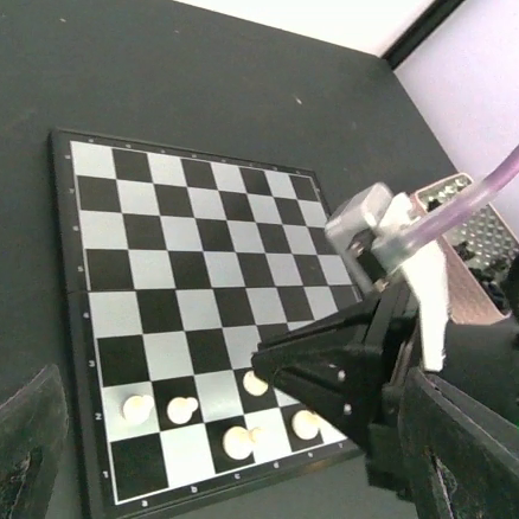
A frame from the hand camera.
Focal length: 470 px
Project the fingertip-to-cream-white pawn seen at (136,409) vector onto the approach axis: how long is it (metres)? Answer in a sentence. The cream-white pawn seen at (136,409) lies ahead of the gripper tips, along the gripper axis, by 0.136 m.
Robot, how far forward along the gripper's axis is the board seen at (199,257) from your fingertips (metres)? Answer in a sentence. Projected onto the approach axis, the distance from the fingertips to the board seen at (199,257) comes to 0.253 m.
Quick one: lateral offset from the jaws to the board seen at (199,257) (metres)? Answer in a sentence. Measured sideways from the fingers, the position of the board seen at (199,257) is 0.030 m left.
Calculate the end-effector-frame translation, excluding approach, that aligns the gripper with the cream-white pawn seen at (136,409). [metres] Answer in a sentence. For the TCP to aim directly at the cream-white pawn seen at (136,409), the required in-plane correction is 0.060 m left and 0.144 m down.
